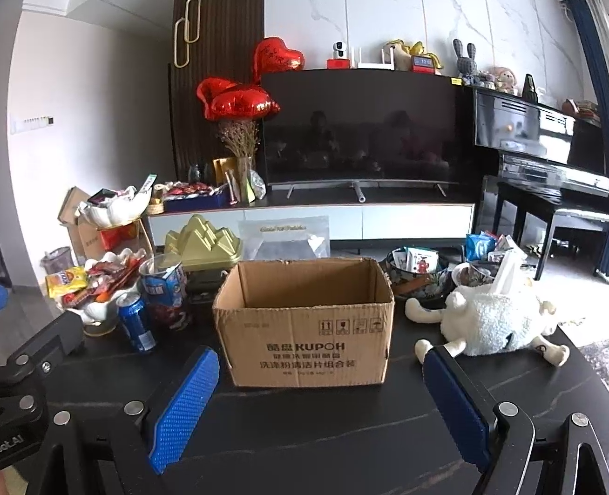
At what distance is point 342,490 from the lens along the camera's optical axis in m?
0.24

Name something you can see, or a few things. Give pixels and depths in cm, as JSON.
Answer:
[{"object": "dark table", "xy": [317, 482], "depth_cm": 25.7}, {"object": "plush sheep", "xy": [491, 319], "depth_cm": 38.7}, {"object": "cardboard box", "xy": [305, 326], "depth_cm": 34.8}]

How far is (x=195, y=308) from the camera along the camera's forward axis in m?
0.54

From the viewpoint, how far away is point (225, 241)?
2.080 feet

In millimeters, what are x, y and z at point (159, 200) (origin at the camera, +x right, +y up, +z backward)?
(-890, 300, -1582)

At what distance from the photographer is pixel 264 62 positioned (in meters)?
1.45

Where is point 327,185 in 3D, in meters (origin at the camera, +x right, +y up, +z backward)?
(0.139, 0.393, -1.773)

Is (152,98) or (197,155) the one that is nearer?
(197,155)

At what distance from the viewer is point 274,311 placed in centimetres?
34.1

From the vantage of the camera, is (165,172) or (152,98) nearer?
(152,98)

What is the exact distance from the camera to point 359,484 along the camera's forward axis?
0.25 meters

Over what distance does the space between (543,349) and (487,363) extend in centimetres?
12.6

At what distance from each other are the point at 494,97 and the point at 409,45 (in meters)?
0.64

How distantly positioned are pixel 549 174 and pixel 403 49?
117.8 cm

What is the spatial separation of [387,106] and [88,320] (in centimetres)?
172.7

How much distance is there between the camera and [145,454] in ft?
0.18

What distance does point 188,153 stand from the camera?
5.929ft

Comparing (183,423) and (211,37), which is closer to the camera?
(183,423)
